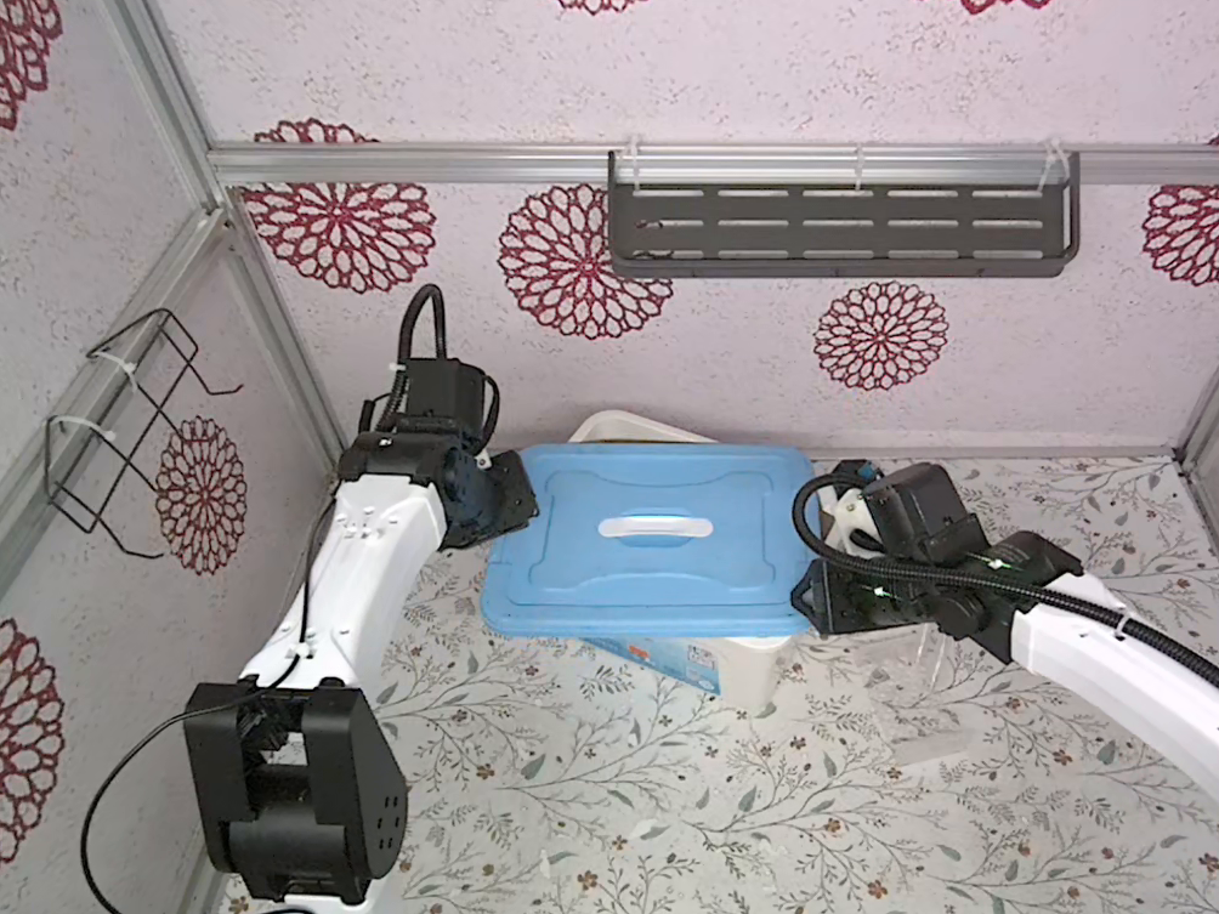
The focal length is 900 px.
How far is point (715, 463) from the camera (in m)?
0.978
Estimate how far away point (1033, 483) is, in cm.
121.6
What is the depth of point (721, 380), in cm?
120.1
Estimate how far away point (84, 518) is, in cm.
72.7
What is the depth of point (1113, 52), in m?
0.889
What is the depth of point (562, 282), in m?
1.084
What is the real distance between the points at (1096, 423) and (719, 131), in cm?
66.3
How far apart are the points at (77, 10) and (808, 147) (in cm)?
66.9
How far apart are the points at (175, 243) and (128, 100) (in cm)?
13.2
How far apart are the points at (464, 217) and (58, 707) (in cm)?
62.2
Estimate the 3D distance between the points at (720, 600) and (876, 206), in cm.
45.2
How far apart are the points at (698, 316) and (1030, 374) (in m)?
0.443
